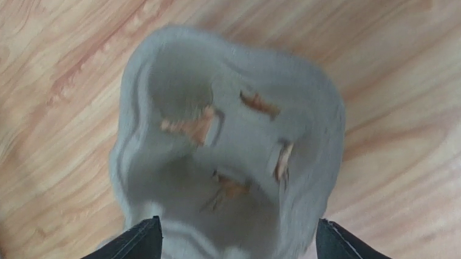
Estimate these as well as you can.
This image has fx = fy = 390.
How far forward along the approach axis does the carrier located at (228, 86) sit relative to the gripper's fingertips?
0.079 m.
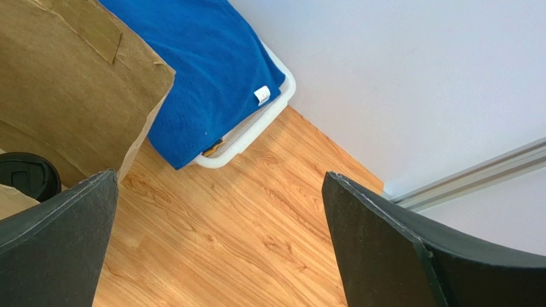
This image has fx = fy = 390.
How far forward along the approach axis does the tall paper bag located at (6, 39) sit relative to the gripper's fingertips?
0.219 m.
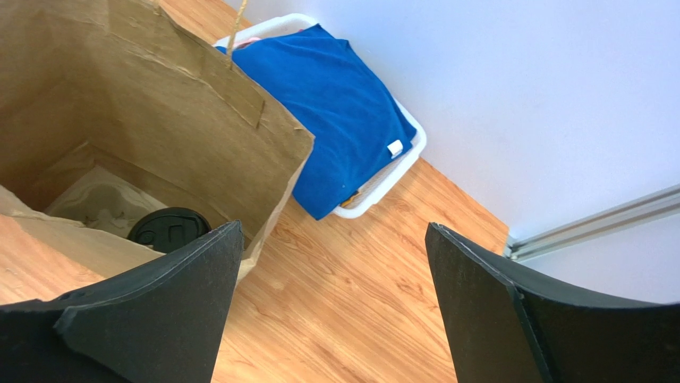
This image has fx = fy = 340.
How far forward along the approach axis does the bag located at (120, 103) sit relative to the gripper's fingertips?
0.229 m.
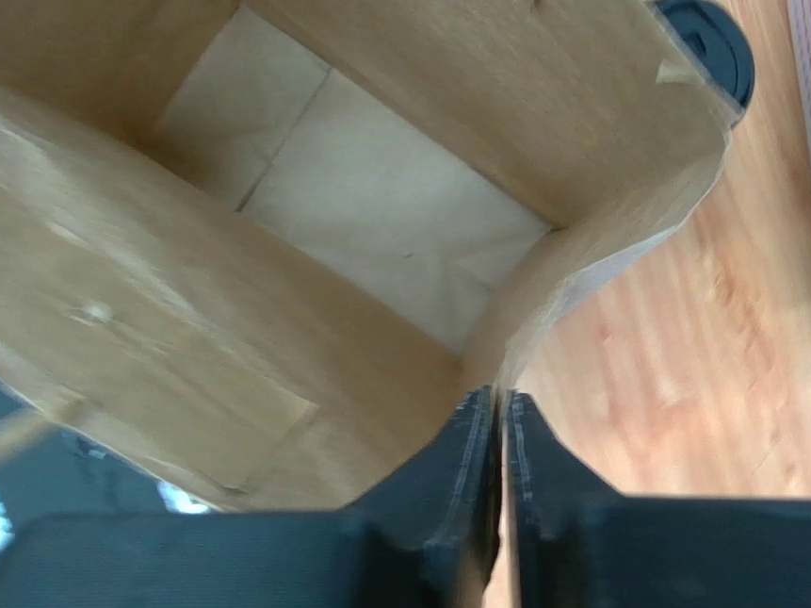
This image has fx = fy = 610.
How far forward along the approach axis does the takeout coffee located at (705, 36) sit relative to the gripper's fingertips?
0.269 m.
